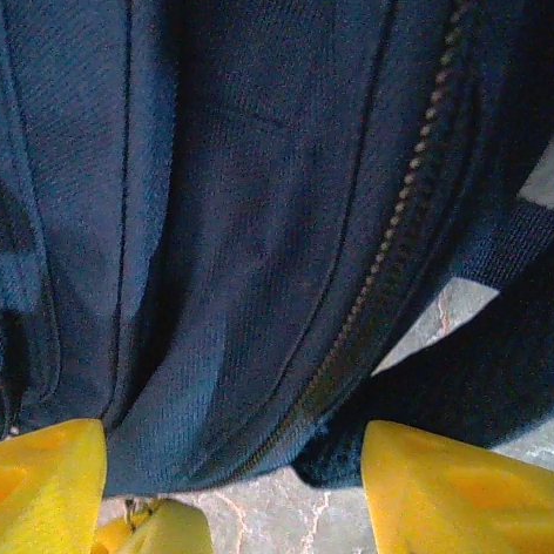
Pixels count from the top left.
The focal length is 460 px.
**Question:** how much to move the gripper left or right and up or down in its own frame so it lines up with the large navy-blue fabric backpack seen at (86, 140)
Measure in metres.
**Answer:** 0.028 to the left and 0.056 up

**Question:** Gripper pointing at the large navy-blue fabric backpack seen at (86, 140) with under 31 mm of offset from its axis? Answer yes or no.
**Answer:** no

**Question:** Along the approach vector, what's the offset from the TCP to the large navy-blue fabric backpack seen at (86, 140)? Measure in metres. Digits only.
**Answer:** 0.020

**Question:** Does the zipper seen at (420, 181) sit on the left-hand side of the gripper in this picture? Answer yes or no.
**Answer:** no

